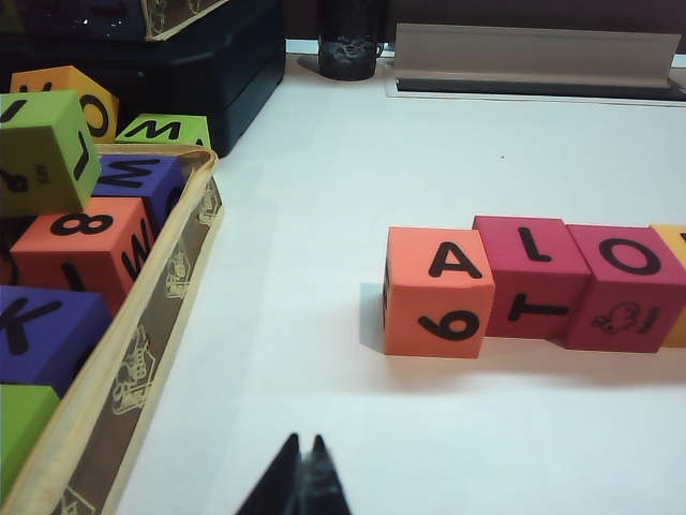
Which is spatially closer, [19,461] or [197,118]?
[19,461]

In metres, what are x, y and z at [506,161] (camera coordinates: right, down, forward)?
(0.144, -0.091, 0.454)

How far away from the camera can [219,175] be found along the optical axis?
0.423 metres

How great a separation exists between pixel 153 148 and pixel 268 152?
13.1 cm

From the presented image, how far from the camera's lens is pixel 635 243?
0.889ft

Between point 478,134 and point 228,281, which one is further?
point 478,134

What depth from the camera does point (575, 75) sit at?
65.6 centimetres

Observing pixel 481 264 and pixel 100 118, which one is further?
pixel 100 118

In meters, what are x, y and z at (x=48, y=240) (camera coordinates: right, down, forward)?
(-0.158, -0.009, 0.255)

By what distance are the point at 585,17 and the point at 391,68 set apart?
26.1 centimetres

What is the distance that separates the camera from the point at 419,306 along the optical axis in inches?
9.63

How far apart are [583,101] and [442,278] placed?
17.93 inches

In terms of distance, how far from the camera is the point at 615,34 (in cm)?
63.1

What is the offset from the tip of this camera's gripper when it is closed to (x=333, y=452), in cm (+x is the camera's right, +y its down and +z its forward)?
(0.1, 5.0, 12.6)

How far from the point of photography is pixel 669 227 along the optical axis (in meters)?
0.286

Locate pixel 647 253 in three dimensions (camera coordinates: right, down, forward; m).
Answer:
(0.160, -0.003, 0.264)

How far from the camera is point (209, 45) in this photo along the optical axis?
408 mm

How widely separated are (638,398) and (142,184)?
0.303 metres

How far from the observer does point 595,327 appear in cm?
26.4

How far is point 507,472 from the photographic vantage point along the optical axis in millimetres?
216

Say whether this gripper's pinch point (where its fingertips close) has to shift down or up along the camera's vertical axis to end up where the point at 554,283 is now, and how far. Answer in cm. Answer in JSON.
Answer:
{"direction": "up", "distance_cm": 2.5}

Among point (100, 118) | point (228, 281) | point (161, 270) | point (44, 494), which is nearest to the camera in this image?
point (44, 494)

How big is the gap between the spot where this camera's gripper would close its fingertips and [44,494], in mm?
110

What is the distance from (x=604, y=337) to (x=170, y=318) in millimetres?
239

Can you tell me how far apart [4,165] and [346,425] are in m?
0.222

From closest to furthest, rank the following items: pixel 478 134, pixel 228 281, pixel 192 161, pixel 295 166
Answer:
1. pixel 228 281
2. pixel 192 161
3. pixel 295 166
4. pixel 478 134

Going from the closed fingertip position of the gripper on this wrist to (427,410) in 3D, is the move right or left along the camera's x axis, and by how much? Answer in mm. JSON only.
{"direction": "right", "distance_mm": 46}
